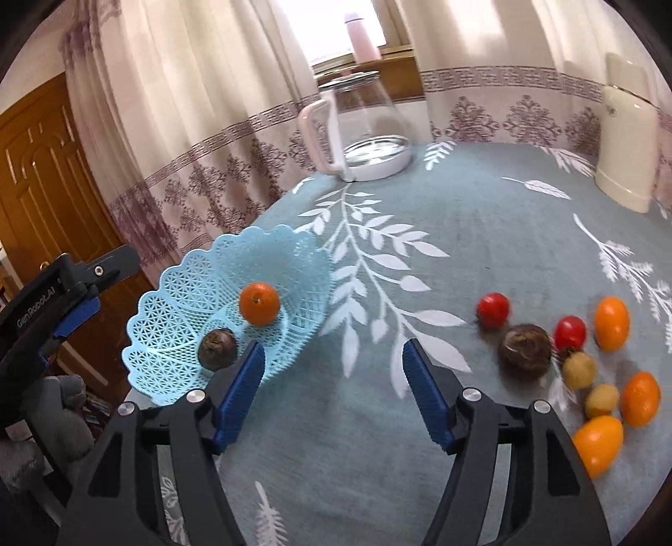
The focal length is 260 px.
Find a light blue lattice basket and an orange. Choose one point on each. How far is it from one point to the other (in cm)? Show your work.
Light blue lattice basket: pixel (194, 300), depth ≈ 26.9 cm
Orange: pixel (260, 300), depth ≈ 22.3 cm
Gap in the image plane ≈ 9.7 cm
Depth gap = 26.9 - 22.3 = 4.6 cm
Total distance = √(gap in the image plane² + depth gap²) = √(9.7² + 4.6²) = 10.7 cm
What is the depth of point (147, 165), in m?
0.866
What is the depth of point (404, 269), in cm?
24.4
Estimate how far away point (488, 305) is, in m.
0.163
